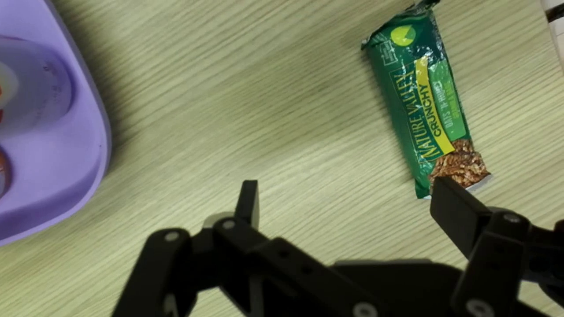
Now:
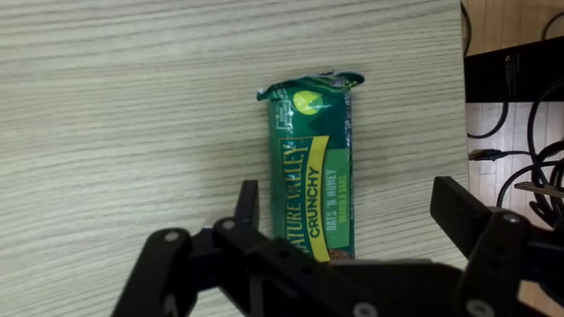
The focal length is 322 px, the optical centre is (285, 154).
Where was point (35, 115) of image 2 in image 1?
[213, 121]
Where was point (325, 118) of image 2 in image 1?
[420, 42]
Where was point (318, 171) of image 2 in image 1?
[427, 86]
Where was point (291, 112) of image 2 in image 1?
[392, 49]
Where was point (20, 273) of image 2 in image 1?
hidden
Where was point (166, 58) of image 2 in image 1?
[282, 47]
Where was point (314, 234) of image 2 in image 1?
[437, 134]
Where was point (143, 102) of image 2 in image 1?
[277, 85]
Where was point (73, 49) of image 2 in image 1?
[220, 66]
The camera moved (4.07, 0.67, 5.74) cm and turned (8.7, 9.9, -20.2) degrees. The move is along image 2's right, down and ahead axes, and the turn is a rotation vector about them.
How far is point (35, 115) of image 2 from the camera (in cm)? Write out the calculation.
In image 1: (213, 121)
Lens distortion: small
Corrected for the turn = (213, 121) rotated by (-8.7, -9.9, 20.2) degrees = (162, 135)
Parallax in x = 162 - 35 = 127 px
Pixels from centre = 162 - 285 = -123 px
Depth = (focal length · move right - pixels from centre · move ahead) / parallax = (322 · 4.07 - (-123) · 5.74) / 127 = (1310.54 - (-706.02)) / 127 = 2016.56 / 127 = 15.9 cm
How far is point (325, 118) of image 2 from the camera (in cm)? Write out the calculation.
In image 1: (420, 42)
Lens distortion: small
Corrected for the turn = (420, 42) rotated by (-8.7, -9.9, 20.2) degrees = (376, 137)
Parallax in x = 376 - 325 = 51 px
Pixels from centre = 376 - 285 = 91 px
Depth = (focal length · move right - pixels from centre · move ahead) / parallax = (322 · 4.07 - 91 · 5.74) / 51 = (1310.54 - 522.34) / 51 = 788.2 / 51 = 15.5 cm
